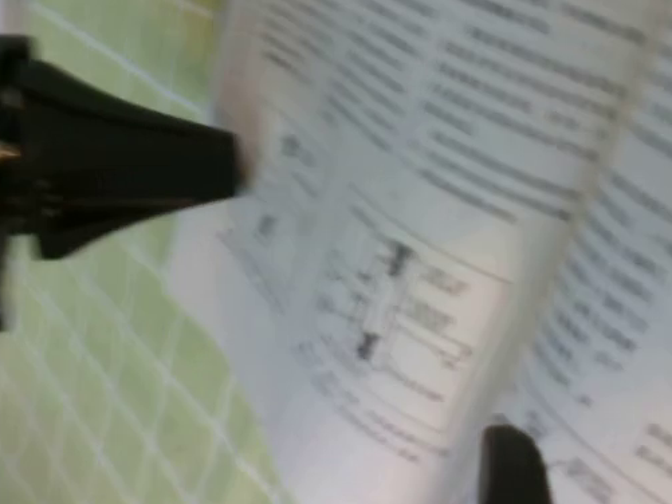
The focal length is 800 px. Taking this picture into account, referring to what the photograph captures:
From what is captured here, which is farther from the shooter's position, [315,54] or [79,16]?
[79,16]

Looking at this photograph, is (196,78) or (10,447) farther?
(10,447)

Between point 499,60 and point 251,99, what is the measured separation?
11.3cm

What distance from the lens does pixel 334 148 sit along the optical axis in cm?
24.5

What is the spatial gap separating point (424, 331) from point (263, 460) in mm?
114

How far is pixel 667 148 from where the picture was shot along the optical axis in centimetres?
16.8

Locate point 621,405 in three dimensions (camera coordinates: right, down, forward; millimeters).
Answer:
(61, 33, 172)

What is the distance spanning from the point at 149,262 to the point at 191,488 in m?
0.100

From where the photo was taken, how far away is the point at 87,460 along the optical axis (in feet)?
1.383

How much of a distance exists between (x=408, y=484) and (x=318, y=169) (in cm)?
9.8

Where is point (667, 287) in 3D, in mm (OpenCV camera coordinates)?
(68, 7, 166)

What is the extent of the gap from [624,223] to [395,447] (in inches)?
3.78

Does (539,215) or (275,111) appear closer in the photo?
(539,215)

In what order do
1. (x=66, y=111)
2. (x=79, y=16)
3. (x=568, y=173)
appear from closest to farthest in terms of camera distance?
(x=568, y=173), (x=66, y=111), (x=79, y=16)

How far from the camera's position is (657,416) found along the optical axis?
167 mm

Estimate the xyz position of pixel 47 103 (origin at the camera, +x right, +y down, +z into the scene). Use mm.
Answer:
(-90, -47, 258)

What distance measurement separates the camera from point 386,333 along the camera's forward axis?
0.740 feet

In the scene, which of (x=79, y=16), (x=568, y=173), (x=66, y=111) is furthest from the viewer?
(x=79, y=16)

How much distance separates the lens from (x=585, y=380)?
0.588 ft

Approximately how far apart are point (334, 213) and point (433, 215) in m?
0.037

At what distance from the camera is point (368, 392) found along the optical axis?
0.757 feet

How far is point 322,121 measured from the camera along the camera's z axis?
0.826 ft

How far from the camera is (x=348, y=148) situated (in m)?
0.239
